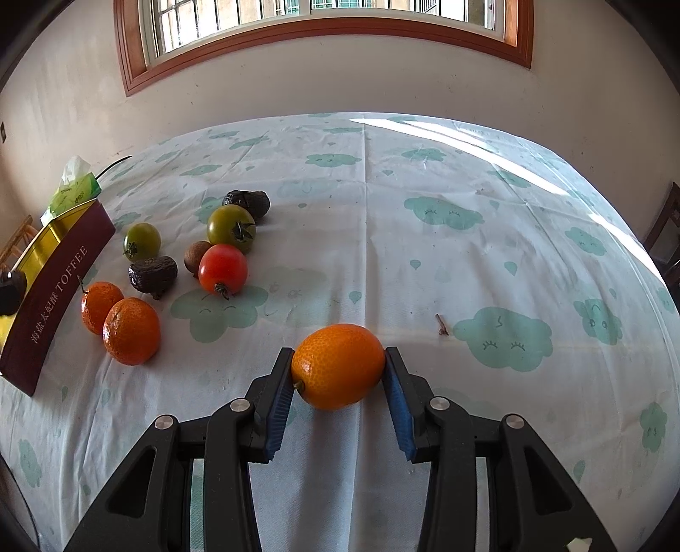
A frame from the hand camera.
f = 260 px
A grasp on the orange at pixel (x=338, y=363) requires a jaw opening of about 39 mm.
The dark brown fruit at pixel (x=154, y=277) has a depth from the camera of 145 mm.
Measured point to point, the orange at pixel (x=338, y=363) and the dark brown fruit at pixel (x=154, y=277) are 138 mm apart.
